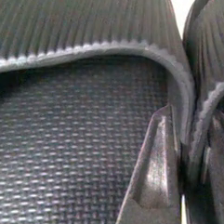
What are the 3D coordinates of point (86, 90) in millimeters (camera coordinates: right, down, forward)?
(-11, -10, 153)

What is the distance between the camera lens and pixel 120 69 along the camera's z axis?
0.155m

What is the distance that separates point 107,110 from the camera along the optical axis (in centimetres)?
14.9

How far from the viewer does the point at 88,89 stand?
153mm

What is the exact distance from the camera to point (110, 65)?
0.156 m

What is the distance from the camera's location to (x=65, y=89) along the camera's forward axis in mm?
153

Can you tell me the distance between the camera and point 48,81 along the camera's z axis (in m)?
0.153

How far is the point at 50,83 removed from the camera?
0.503 feet

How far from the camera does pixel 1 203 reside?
12.9 cm

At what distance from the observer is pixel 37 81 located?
15.3 centimetres
